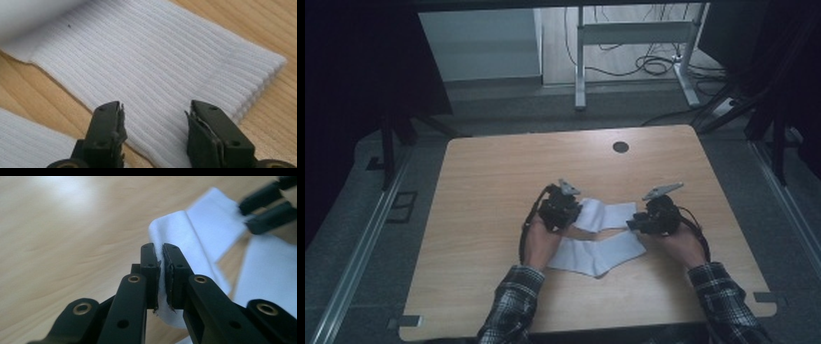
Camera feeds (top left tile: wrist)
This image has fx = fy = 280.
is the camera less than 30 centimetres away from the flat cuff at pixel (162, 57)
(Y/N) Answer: Y.
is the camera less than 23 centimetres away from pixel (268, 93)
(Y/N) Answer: Y.
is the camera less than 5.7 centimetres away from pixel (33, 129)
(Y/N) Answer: N.
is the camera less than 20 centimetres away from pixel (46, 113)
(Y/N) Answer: Y.
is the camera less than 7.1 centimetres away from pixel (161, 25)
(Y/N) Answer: N.
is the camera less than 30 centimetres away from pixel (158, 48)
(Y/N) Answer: Y.
